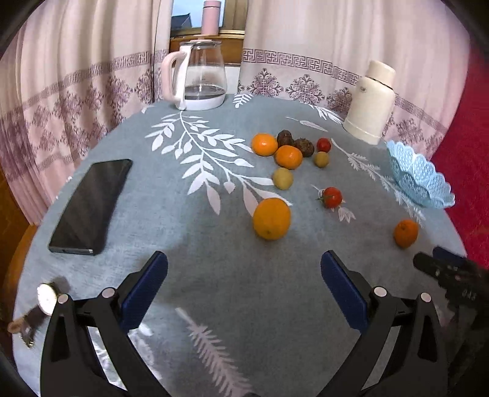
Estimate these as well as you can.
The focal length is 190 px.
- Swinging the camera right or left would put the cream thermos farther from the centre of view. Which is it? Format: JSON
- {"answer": "left"}
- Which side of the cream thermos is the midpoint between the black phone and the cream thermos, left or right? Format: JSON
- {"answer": "left"}
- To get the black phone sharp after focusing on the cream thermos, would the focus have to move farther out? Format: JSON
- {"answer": "no"}
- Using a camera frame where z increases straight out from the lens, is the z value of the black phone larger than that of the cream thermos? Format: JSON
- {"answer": "no"}
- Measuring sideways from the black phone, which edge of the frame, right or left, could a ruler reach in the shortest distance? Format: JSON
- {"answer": "left"}
